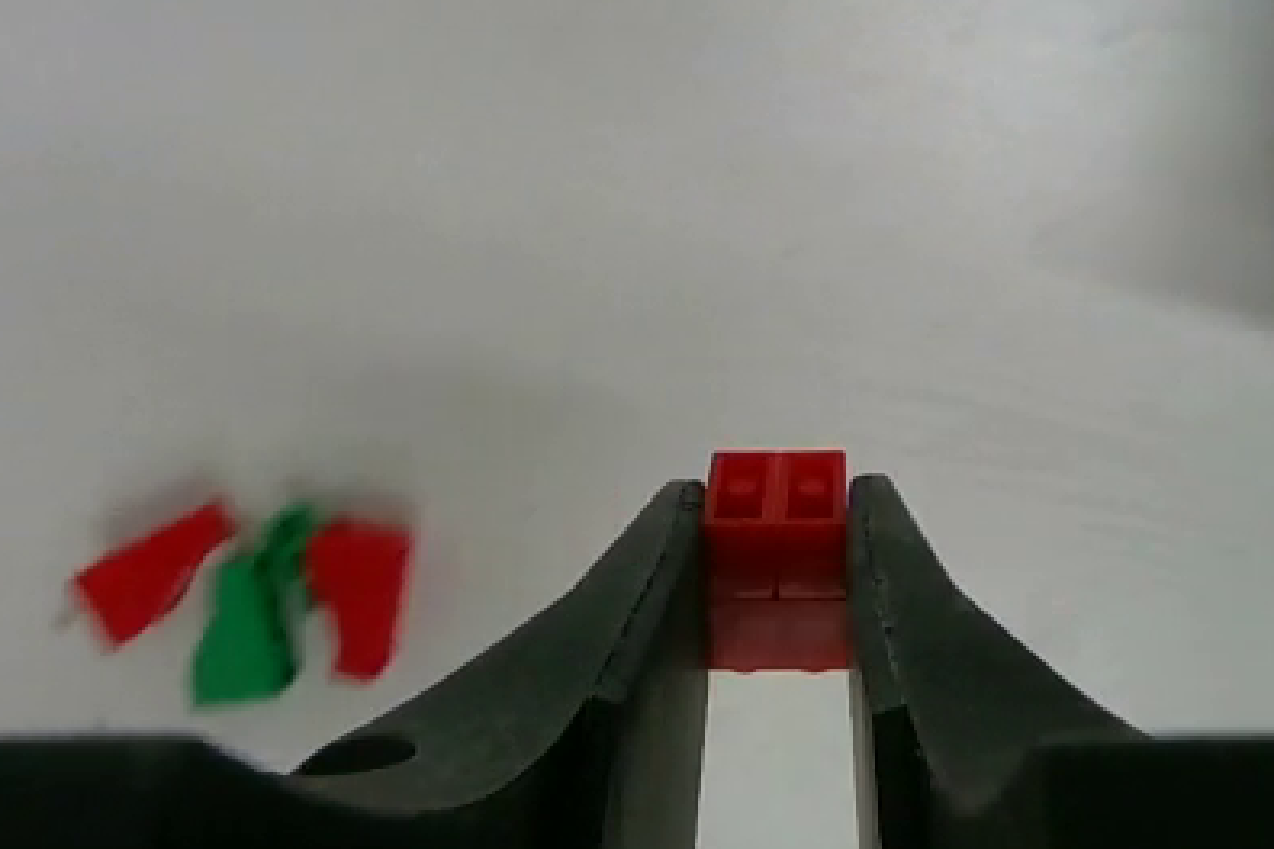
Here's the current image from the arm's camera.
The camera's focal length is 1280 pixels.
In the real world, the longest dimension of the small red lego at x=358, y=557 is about 3.4 cm.
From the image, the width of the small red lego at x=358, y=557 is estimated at 1.9 cm.
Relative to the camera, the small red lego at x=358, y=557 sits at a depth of 27.3 cm.
